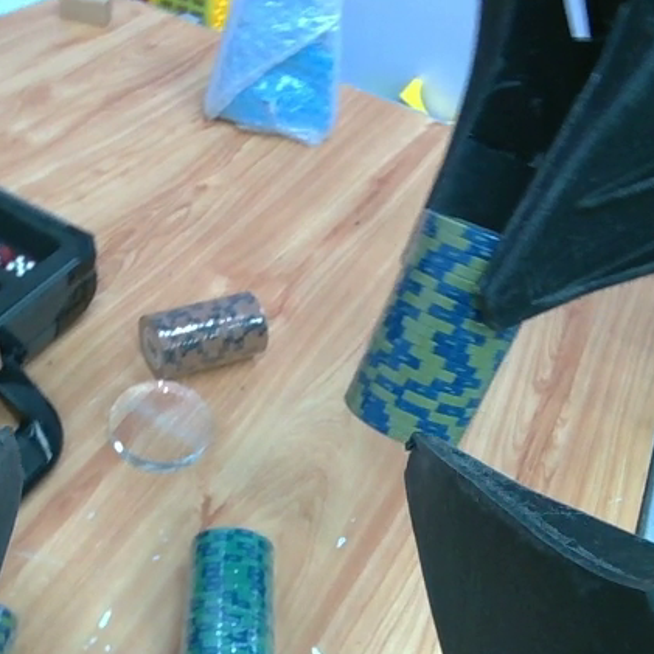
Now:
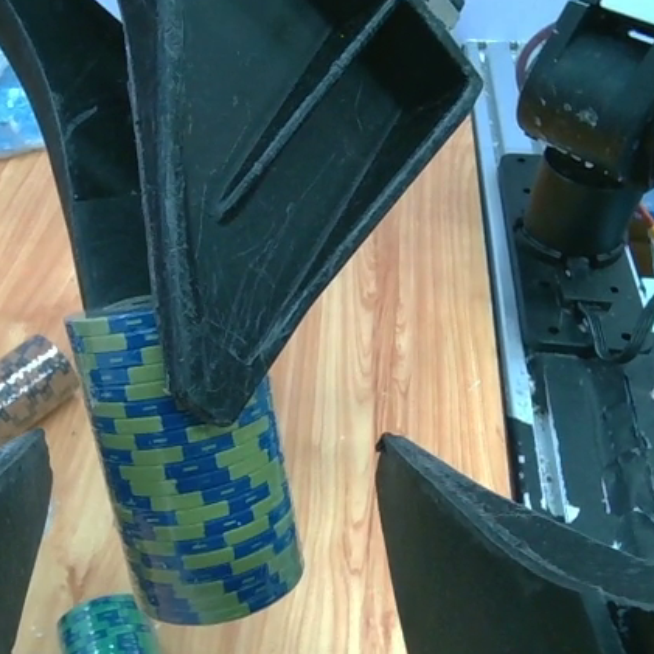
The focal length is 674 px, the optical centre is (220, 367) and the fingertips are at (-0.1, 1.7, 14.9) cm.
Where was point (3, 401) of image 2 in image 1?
[204, 335]
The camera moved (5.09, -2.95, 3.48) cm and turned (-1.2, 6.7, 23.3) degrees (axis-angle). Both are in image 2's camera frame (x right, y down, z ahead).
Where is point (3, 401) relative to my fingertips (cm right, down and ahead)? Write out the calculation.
Same point in image 1: (204, 335)
Lens distortion: small
Corrected for the turn = (204, 335) rotated by (1.2, -6.7, -23.3) degrees = (112, 346)
Parallax in x = 112 − 3 = 109 px
Pixels from centre = 112 − 220 = -108 px
Depth = (focal length × move right − pixels from centre × move ahead) ÷ parallax = (674 × 5.09 − (-108) × 3.48) ÷ 109 = (3430.66 − (-375.84)) ÷ 109 = 3806.5 ÷ 109 = 34.9 cm
Right of the camera = (x − centre x) × depth ÷ focal length = (3 − 220) × 34.9 ÷ 674 = -11.2 cm
Down from the camera = (y − centre y) × depth ÷ focal length = (401 − 367) × 34.9 ÷ 674 = 1.8 cm
Offset = (right, down, depth) − fingertips = (-11.2, 1.8, 34.9) − (-0.1, 1.7, 14.9) = (-11.1, 0.1, 20.0) cm
Between the fingers? no
